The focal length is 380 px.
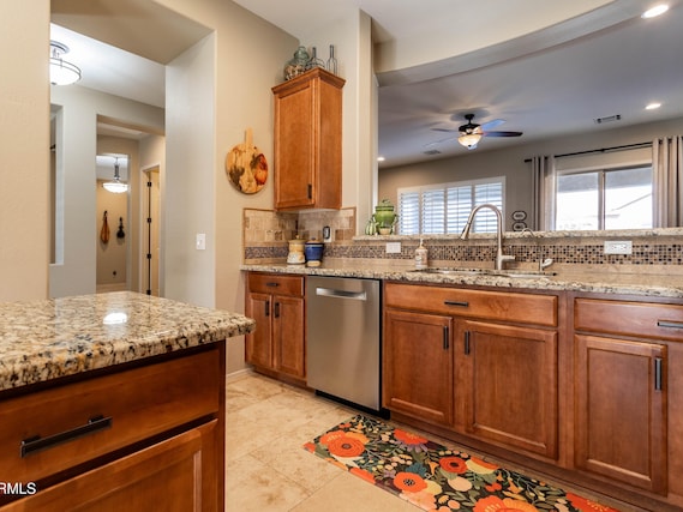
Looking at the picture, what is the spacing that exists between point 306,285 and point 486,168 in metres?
5.42

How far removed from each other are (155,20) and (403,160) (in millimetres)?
5625

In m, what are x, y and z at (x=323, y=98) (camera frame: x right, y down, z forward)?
(-0.14, -1.21, 2.97)

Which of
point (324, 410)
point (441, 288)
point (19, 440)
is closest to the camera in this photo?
point (19, 440)

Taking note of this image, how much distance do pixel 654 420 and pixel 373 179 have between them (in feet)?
7.81

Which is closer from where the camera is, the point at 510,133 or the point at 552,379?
the point at 552,379

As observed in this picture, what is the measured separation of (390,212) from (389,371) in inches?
49.0

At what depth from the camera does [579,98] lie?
4.65 m

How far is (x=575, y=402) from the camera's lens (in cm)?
162

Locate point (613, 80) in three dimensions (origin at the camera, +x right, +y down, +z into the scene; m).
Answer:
(2.90, -1.87, 4.17)

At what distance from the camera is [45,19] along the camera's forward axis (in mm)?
1999

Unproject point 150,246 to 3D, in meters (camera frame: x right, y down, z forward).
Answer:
(-3.18, -0.16, 6.33)

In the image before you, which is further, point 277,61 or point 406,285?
point 277,61

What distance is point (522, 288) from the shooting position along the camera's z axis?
67.9 inches

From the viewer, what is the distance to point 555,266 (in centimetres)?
219

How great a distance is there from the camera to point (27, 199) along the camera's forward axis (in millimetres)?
1943

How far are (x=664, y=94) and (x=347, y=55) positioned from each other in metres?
3.90

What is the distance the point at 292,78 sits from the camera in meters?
3.13

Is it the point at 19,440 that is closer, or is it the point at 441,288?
the point at 19,440

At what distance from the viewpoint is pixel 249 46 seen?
3.09m

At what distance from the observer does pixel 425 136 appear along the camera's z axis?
6186 millimetres

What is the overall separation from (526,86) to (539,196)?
2.33 meters

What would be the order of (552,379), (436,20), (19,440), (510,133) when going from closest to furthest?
(19,440)
(552,379)
(436,20)
(510,133)
